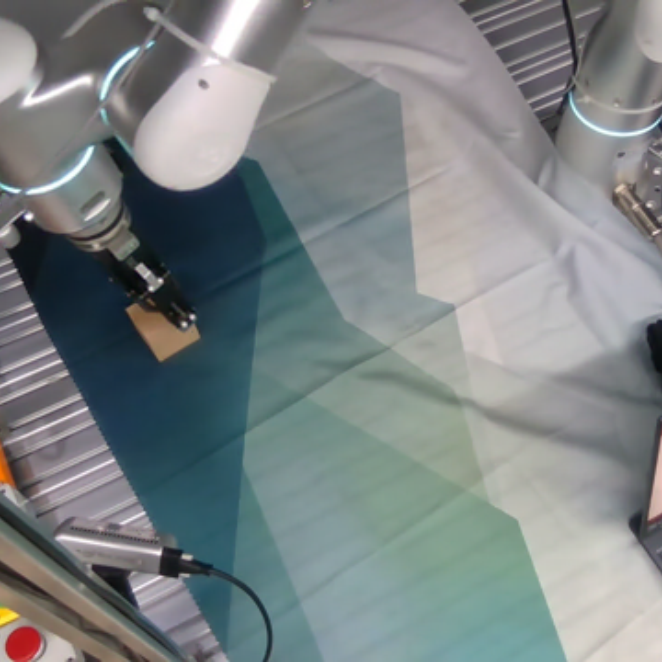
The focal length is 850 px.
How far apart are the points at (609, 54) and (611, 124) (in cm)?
10.3
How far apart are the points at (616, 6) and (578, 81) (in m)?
0.132
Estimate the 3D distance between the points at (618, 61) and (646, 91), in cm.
5.8
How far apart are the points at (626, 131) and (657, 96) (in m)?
0.060
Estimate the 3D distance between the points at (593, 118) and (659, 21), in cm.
18.1
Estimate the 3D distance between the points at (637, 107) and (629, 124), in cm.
2.9
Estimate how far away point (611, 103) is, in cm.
103.9
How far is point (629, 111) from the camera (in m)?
1.044
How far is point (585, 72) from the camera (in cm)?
103.6
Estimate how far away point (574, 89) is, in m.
1.075
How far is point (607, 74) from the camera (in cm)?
100.7
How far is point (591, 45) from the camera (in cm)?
101.1
